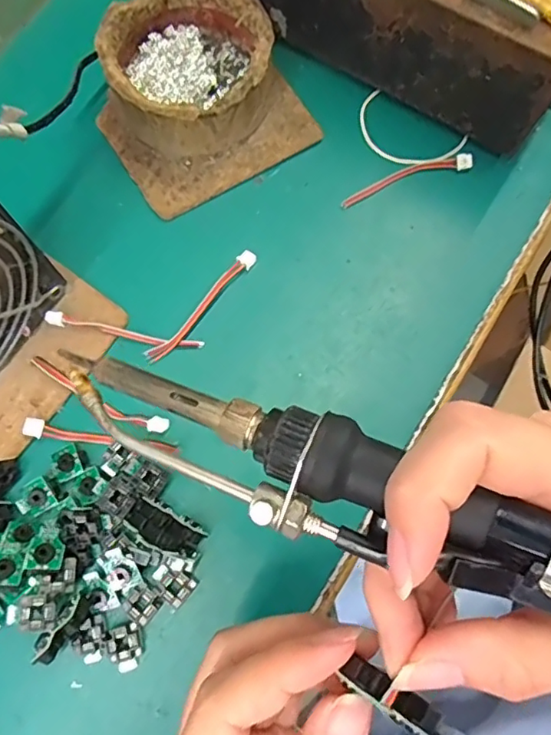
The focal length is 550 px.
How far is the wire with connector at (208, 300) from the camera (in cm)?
27.8
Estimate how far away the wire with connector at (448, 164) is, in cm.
29.8
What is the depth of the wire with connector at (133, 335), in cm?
27.1
